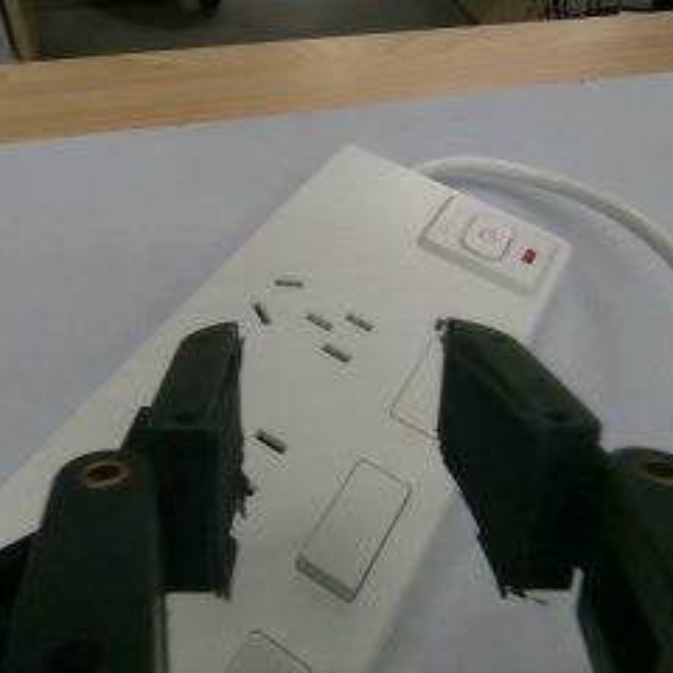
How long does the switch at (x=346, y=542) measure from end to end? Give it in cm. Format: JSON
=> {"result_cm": 2.8}
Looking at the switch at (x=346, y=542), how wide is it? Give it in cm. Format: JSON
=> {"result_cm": 1.4}
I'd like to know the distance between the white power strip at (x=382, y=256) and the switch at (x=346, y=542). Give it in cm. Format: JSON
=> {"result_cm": 8.8}
